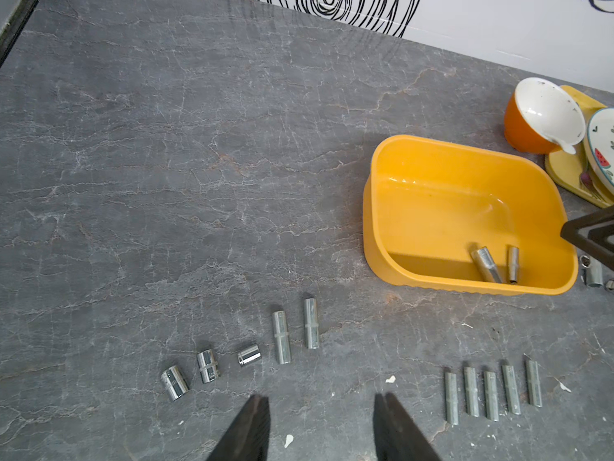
Left or right: which way must the jaws travel to line up with the thin socket at 513,264?
=> Right
In which direction and by how much should the end effector translate sideways to align with the thicker socket at 485,264?
=> 206 mm right
How far does the hand need to go straight ahead to be even with the thicker socket at 485,264?
=> 237 mm
Need depth of the thin socket at 513,264 from the camera.
=> 360 mm
